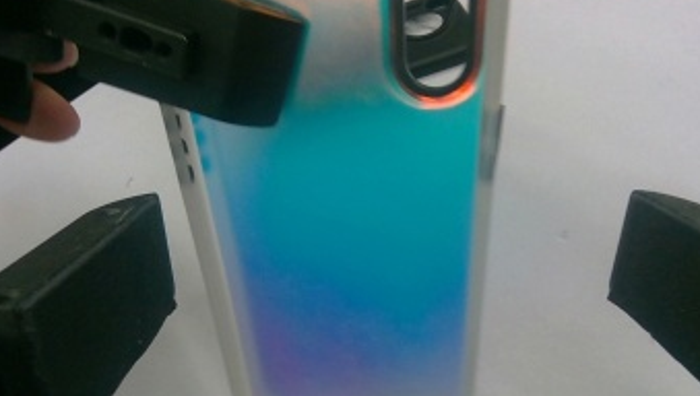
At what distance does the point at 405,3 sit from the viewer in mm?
345

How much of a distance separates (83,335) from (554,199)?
204 mm

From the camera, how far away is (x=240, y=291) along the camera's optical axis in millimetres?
115

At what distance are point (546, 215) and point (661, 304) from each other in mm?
126

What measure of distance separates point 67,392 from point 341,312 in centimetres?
5.1

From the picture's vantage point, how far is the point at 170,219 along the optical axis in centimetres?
28.1

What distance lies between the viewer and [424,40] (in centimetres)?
30.9

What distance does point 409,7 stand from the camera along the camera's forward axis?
1.112 ft

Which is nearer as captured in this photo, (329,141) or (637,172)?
(329,141)

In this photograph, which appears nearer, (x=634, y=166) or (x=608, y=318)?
(x=608, y=318)

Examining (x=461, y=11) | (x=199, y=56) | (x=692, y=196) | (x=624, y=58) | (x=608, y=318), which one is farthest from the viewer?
(x=461, y=11)

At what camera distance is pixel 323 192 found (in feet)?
0.279

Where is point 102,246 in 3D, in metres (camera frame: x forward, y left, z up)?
(0.082, 0.045, -0.009)

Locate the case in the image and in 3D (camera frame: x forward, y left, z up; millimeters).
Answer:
[356,248], at (88, -1, -10)

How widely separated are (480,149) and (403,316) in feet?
0.129

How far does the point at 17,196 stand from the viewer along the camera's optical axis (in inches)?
13.43

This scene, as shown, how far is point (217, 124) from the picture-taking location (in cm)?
8.5

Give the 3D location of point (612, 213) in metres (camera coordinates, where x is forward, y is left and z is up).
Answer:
(0.204, -0.121, -0.007)
